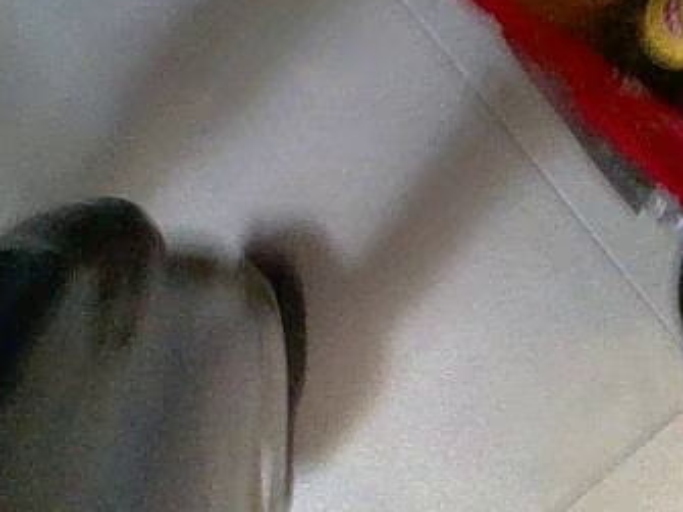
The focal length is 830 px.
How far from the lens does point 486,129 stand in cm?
63.2

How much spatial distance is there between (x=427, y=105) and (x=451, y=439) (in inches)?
10.44

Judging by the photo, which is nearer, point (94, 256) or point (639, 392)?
point (94, 256)

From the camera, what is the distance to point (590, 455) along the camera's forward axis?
26.97 inches

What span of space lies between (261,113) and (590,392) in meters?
0.342

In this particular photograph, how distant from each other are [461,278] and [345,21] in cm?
21.8

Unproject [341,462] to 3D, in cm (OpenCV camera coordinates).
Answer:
(0.0, 16.1, 67.2)

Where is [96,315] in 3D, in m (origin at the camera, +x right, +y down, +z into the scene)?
(-0.024, 0.006, 0.083)

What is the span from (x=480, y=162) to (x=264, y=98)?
6.80 inches

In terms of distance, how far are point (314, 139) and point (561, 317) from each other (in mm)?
240

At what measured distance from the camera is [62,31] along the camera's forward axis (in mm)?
598

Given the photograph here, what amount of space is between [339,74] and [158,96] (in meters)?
0.137

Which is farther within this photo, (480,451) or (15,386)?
(480,451)

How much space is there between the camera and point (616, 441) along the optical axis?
0.685 metres

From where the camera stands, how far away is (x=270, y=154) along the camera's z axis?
627 mm

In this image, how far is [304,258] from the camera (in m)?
0.645

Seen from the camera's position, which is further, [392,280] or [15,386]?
[392,280]

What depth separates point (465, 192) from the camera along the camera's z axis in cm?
64.2

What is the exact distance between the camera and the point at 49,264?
3.04 inches

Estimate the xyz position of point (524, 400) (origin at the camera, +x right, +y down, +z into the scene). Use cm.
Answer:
(14.6, 11.4, 67.4)

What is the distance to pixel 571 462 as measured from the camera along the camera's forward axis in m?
0.685
